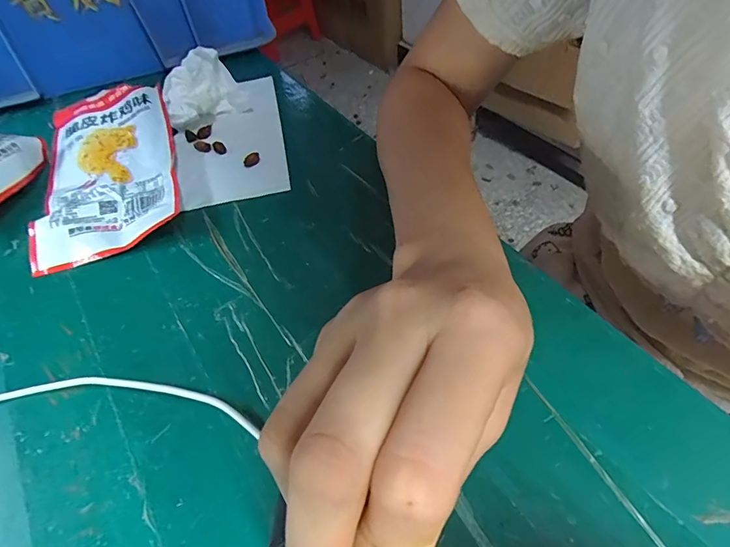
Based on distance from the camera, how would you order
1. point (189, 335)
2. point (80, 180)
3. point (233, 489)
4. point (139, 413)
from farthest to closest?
1. point (80, 180)
2. point (189, 335)
3. point (139, 413)
4. point (233, 489)

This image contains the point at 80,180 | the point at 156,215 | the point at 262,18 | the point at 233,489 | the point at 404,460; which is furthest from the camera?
the point at 262,18

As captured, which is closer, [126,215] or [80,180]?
[126,215]

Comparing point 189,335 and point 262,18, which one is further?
point 262,18

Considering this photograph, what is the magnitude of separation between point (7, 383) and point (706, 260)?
1.191 feet

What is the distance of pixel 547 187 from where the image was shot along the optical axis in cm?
131.4

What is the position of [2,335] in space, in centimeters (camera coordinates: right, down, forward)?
(-21.0, 3.6, 25.7)

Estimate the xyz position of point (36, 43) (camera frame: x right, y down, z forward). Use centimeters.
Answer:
(-30.4, -21.3, 41.1)

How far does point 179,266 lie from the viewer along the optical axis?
282 millimetres

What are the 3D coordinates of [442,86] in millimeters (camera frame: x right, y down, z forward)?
(51, -124, 293)

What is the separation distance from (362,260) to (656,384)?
0.543 ft

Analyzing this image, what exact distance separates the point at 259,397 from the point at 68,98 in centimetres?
38.4

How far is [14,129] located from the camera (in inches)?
16.19

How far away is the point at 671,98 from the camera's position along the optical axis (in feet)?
0.632

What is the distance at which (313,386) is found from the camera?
0.365 ft

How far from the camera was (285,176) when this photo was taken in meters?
0.326

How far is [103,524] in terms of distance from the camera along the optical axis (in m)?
0.191

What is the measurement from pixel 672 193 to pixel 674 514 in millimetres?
140

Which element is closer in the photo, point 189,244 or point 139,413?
point 139,413

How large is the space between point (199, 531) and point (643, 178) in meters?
0.255

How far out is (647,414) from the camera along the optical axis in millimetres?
203

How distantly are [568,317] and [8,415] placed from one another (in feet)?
0.964

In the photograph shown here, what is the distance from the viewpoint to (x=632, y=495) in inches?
7.23
